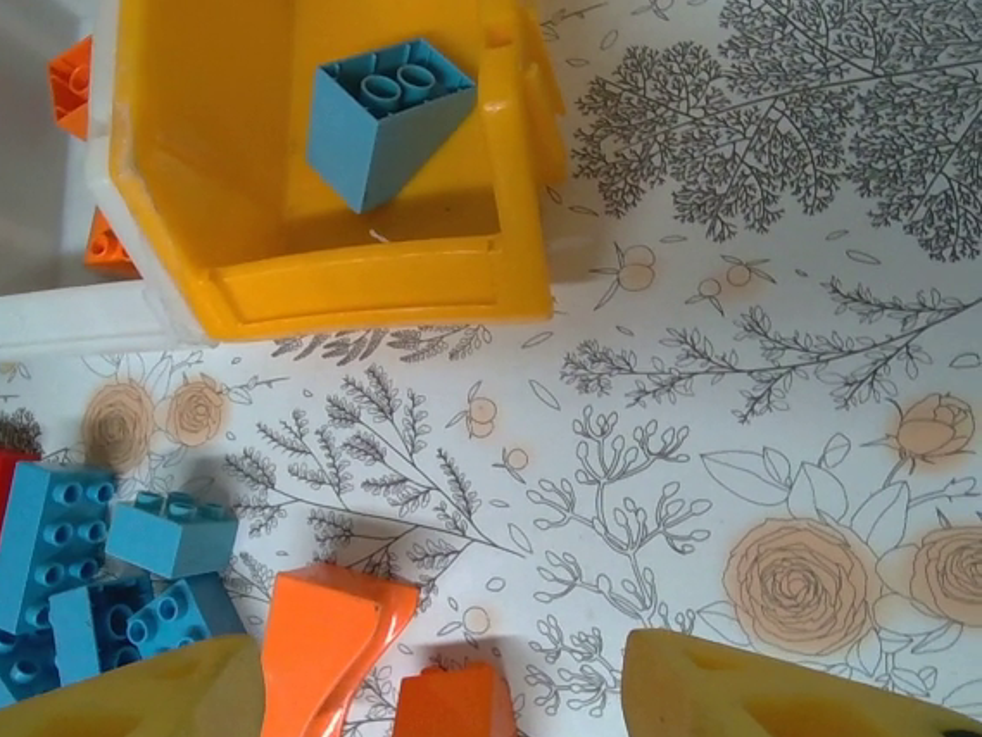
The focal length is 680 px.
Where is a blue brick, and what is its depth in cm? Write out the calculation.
Position in the image: (56, 518)
Edges: (33, 631), (69, 467)
Size in pixels = √((69 − 33)² + (631 − 467)²) = 168 px
Physical size ≈ 6.3 cm
Depth = focal length × physical size / size in pixels = 680 × 6.3 / 168 = 25.5 cm
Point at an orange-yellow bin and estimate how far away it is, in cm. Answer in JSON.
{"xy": [259, 209], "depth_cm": 24.6}
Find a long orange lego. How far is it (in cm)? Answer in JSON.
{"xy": [335, 618], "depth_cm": 20.6}
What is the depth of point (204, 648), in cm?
8.5
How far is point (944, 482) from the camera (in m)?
0.181
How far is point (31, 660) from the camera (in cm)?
26.1
